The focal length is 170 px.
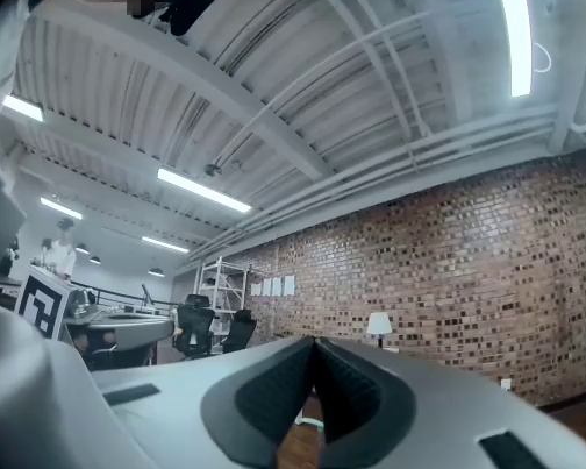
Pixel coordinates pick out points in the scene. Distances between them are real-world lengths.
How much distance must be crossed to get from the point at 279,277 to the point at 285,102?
2237 mm

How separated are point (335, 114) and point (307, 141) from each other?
17.08 inches

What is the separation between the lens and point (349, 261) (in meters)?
1.898

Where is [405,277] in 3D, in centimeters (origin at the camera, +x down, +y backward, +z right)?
(39.9, -140.5, 104.9)

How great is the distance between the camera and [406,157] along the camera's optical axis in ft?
5.213

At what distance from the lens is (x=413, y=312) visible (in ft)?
4.073

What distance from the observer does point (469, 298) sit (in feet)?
3.100

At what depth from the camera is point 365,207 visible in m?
1.964

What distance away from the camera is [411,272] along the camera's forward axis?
4.525ft

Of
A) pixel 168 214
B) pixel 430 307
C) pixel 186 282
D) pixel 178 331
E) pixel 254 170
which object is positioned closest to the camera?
pixel 430 307

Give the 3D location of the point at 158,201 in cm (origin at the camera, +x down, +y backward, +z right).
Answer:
(-67.5, -310.5, -270.2)

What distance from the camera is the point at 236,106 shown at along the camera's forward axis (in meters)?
1.233

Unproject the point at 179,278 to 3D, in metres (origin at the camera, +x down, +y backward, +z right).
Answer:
(1.391, -5.197, -3.747)

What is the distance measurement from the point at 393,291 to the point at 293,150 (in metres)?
1.673

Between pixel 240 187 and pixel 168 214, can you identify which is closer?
pixel 240 187

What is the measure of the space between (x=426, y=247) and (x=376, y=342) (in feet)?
3.402

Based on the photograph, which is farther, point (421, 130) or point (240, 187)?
point (240, 187)

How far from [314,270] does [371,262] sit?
30.38 inches

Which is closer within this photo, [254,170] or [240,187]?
[254,170]

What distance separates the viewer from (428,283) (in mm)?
1235

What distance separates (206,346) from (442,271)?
2.793m

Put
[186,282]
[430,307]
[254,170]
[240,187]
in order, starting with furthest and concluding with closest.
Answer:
1. [186,282]
2. [240,187]
3. [254,170]
4. [430,307]

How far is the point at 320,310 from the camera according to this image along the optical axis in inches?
76.48
